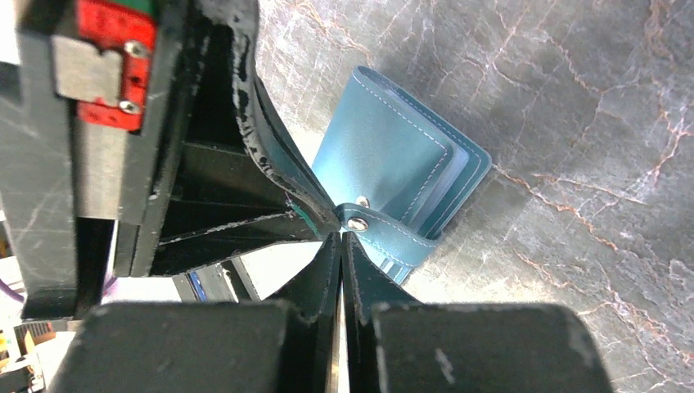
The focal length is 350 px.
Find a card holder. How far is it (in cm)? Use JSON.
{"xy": [401, 168], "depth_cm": 14.3}
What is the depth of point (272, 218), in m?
0.136
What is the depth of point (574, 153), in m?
0.129
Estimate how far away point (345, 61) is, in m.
0.194
